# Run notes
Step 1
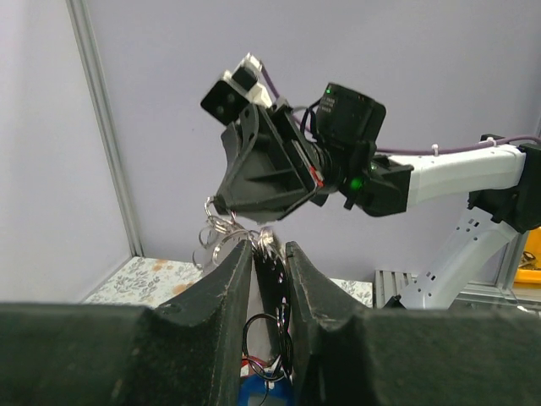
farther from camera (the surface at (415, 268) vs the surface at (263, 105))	the surface at (415, 268)
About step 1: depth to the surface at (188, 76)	0.79m
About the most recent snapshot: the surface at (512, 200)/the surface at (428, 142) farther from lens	the surface at (428, 142)
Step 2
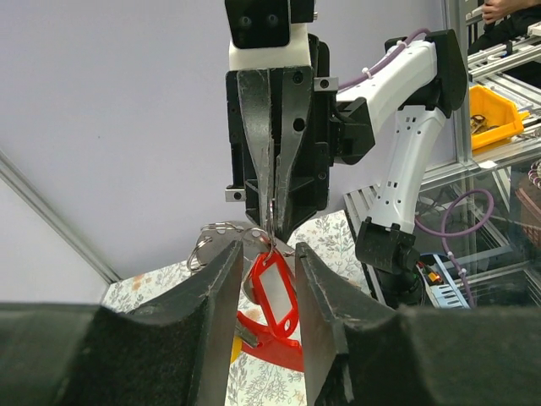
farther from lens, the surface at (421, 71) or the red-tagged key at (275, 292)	the surface at (421, 71)
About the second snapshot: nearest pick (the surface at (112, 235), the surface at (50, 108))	the surface at (50, 108)
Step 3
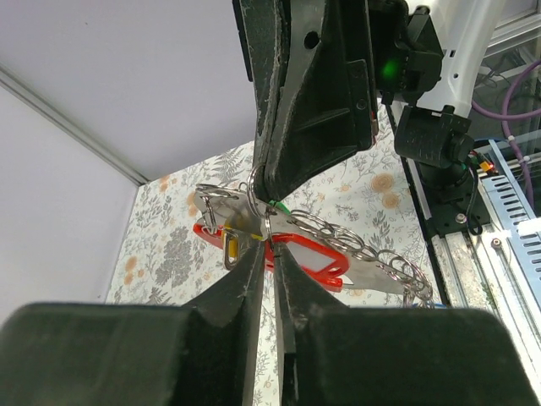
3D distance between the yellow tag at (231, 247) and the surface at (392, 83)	0.21m
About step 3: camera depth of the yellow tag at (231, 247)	0.16m
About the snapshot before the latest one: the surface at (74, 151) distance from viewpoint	0.77m
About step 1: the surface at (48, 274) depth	0.76m
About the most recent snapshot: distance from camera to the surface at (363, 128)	0.19m
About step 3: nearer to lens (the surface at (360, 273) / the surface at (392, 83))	the surface at (360, 273)
